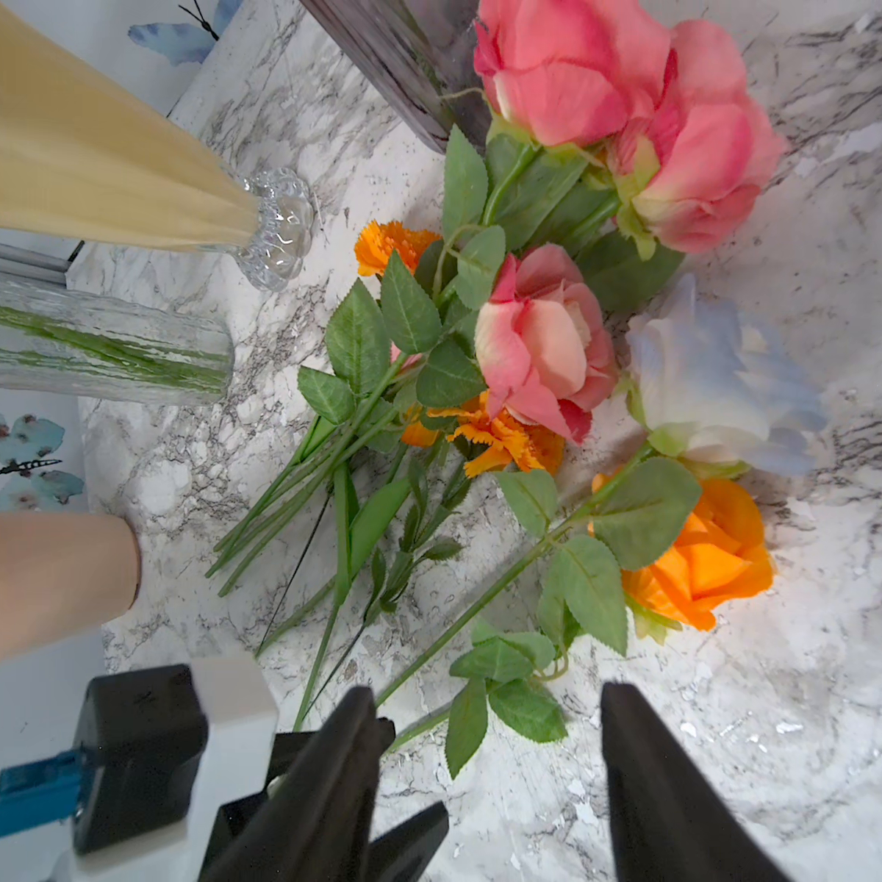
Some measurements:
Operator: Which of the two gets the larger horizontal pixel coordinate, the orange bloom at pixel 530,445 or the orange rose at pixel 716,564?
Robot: the orange rose
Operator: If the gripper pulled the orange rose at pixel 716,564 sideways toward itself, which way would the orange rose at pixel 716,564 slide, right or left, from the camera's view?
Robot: left
